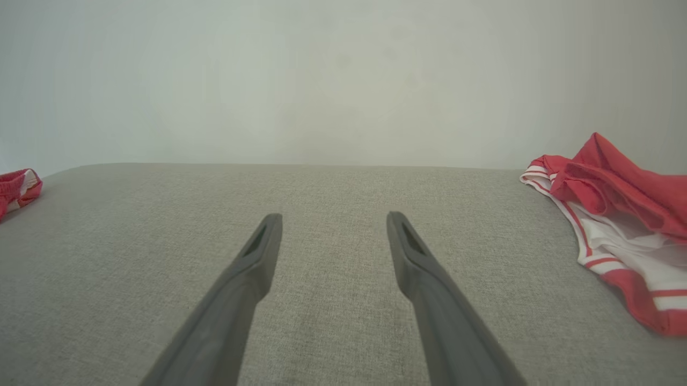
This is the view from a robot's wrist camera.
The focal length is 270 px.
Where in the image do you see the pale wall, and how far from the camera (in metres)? x=343, y=80, 0.463 metres
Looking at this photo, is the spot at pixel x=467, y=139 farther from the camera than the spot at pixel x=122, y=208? Yep
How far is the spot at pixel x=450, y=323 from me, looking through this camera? 0.066 metres
